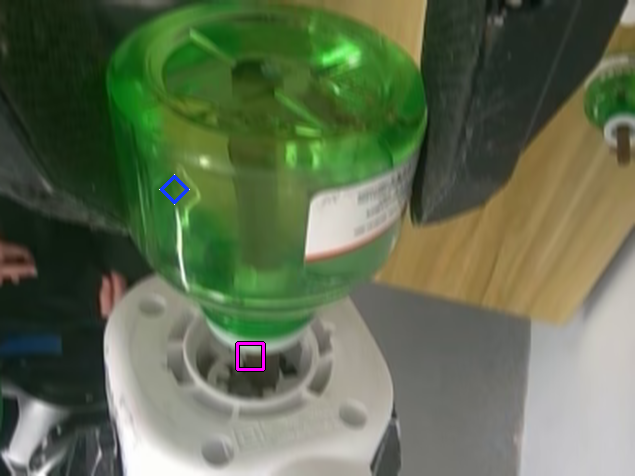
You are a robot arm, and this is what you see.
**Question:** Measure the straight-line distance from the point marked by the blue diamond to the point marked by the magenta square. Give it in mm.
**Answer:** 52

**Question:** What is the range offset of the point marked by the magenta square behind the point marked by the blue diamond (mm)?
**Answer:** 43

